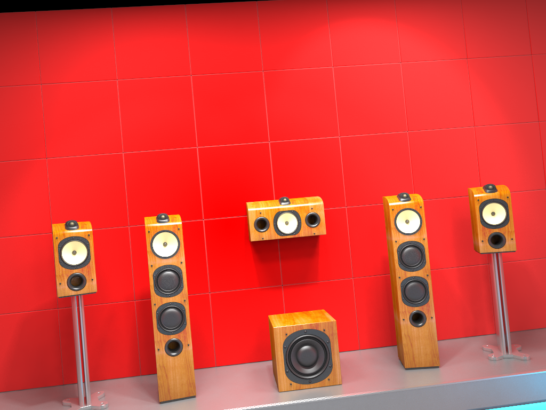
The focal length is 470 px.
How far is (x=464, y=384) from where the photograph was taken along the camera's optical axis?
8.34ft

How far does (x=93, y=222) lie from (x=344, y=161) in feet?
5.79

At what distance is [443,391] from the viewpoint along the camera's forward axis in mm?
2530

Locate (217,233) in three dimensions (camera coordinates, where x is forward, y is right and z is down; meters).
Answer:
(3.24, -0.38, 0.20)

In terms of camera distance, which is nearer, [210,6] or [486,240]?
[486,240]

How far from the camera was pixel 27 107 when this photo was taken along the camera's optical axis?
10.4 feet

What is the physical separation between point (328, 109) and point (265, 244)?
3.45ft

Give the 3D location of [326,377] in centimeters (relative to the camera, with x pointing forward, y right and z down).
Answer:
(265, 30, 97)

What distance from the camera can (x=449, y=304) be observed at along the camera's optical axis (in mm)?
3368

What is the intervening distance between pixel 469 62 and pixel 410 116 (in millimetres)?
610

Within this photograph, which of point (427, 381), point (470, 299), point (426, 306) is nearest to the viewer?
point (427, 381)

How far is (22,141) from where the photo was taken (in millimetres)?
3146

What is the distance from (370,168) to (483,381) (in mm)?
1518

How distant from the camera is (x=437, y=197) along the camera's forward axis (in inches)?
133

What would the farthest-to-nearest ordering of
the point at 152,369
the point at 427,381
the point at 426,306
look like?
the point at 152,369 → the point at 426,306 → the point at 427,381

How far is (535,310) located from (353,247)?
1.42 meters

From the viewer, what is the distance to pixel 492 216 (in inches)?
113

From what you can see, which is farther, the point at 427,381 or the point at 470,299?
the point at 470,299

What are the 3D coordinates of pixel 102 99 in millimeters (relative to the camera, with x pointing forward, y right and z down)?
(3203, -1154, -713)

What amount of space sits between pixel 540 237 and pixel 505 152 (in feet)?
2.18

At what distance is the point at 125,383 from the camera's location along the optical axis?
9.92 ft

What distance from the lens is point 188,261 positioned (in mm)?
3213

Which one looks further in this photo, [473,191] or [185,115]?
[185,115]
